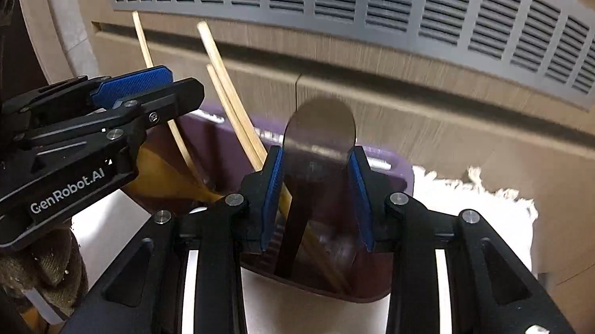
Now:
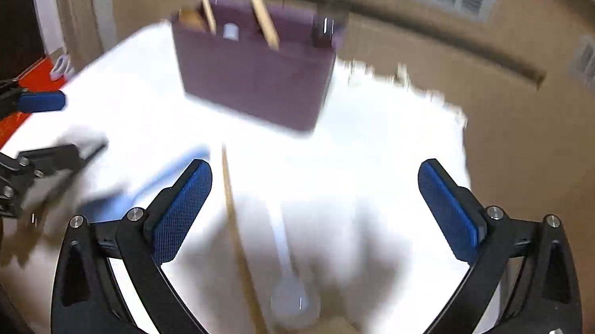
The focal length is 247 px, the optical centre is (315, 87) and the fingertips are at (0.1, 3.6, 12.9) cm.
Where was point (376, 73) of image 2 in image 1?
[438, 176]
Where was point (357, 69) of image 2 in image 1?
[415, 172]
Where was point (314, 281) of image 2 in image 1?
out of view
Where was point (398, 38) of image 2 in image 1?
[478, 135]
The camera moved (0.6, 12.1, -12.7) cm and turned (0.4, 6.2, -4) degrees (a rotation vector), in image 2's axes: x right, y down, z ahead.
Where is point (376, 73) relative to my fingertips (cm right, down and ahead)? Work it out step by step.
Same point in image 1: (438, 176)
Lens distortion: too large to triangulate
Depth by eye ≈ 36.1 cm
Right of the camera ≈ 9.1 cm
Down from the camera ≈ -2.2 cm
Offset = (right, down, depth) - fingertips = (9.1, -2.2, 36.1) - (0.1, 3.6, 12.9) = (9.0, -5.8, 23.2) cm
If I closed now, would that point be between the fingertips? no
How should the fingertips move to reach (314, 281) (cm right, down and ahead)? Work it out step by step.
Same point in image 1: out of view, so can't triangulate
Depth by eye ≈ 14.6 cm
Right of the camera ≈ -0.1 cm
Down from the camera ≈ 14.9 cm
Offset = (right, down, depth) - fingertips = (-0.1, 14.9, 14.6) - (0.1, 3.6, 12.9) = (-0.2, 11.3, 1.7) cm
If I closed now, would that point be between the fingertips? no
